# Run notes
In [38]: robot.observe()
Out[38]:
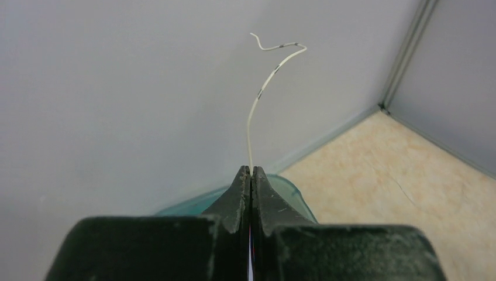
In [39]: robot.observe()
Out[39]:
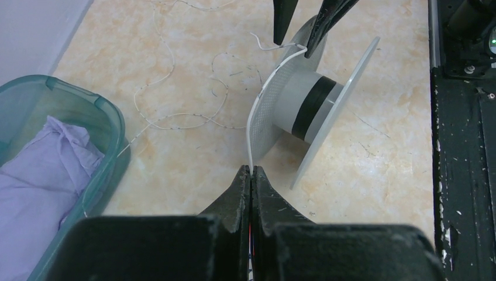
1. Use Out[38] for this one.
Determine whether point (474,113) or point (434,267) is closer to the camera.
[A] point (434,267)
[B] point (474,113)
[A]
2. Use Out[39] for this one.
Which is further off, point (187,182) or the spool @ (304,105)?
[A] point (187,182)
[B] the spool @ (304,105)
[A]
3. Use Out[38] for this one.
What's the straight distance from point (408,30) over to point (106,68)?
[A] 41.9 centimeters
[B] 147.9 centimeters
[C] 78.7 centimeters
[C]
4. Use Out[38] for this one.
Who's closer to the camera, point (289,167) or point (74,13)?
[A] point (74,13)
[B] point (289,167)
[A]
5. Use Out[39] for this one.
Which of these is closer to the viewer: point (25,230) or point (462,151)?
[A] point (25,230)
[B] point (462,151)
[A]
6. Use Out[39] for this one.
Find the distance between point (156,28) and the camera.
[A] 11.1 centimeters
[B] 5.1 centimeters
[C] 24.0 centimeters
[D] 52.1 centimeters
[D]
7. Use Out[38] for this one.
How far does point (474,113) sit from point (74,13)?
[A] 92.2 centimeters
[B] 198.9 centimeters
[A]
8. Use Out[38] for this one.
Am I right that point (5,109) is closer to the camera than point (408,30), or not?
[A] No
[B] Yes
[B]
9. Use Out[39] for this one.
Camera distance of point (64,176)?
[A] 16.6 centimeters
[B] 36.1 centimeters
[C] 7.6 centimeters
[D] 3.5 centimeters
[B]
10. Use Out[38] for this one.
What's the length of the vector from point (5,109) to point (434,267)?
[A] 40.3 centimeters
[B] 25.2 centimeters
[A]
